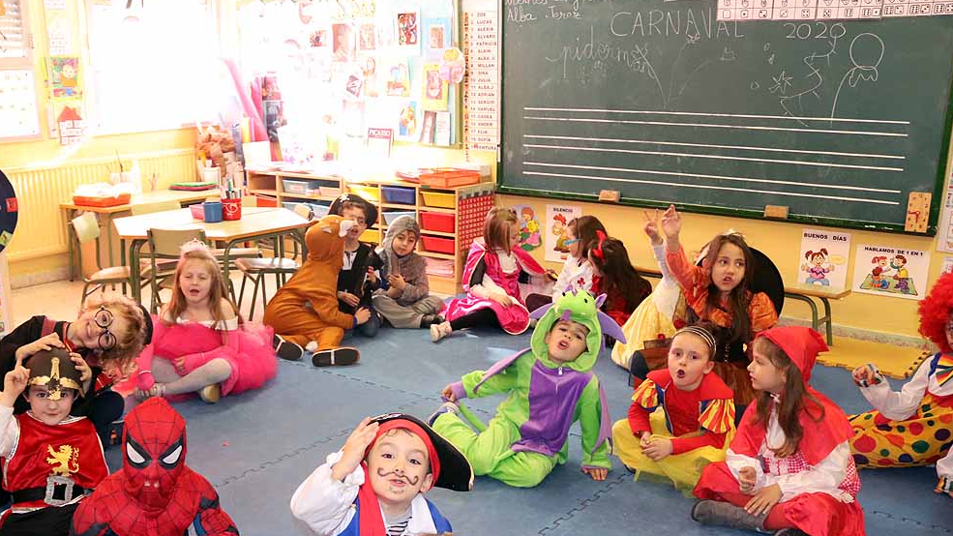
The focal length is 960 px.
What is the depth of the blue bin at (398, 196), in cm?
743.4
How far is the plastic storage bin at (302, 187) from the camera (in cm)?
816.8
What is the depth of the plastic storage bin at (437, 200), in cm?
718.8
